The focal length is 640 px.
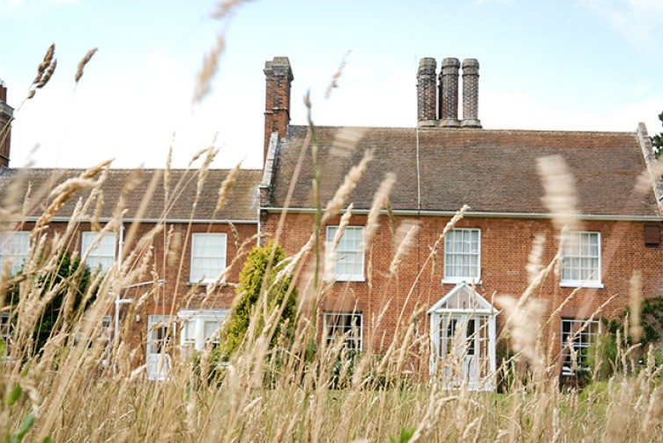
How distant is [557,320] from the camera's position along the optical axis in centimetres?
1587

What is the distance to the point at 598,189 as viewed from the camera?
1899 cm

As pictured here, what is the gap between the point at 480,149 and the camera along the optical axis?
832 inches

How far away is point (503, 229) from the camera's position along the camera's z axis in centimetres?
1812

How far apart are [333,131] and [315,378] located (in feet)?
66.0

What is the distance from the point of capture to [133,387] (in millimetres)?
2652

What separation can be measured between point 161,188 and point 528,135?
12.7 meters

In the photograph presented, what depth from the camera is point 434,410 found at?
1.17 m

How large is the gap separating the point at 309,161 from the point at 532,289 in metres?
19.9

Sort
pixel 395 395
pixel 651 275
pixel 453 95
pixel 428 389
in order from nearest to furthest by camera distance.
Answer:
1. pixel 395 395
2. pixel 428 389
3. pixel 651 275
4. pixel 453 95

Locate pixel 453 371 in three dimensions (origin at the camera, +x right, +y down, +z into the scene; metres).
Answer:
(0.40, 0.49, 2.07)

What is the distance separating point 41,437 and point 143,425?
3.22 ft

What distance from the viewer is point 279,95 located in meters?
21.5

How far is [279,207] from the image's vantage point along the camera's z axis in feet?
58.5

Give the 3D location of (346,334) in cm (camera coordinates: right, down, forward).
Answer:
(6, 43, 242)

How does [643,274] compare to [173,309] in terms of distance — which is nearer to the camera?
[173,309]

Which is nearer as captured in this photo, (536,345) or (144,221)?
(536,345)

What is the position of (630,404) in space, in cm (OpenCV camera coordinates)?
(116, 71, 246)

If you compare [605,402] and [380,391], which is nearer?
[380,391]

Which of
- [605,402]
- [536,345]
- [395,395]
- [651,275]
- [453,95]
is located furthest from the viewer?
[453,95]

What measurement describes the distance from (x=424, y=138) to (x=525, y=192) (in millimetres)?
4106

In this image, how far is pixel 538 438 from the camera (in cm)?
200

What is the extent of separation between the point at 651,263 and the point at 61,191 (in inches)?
749
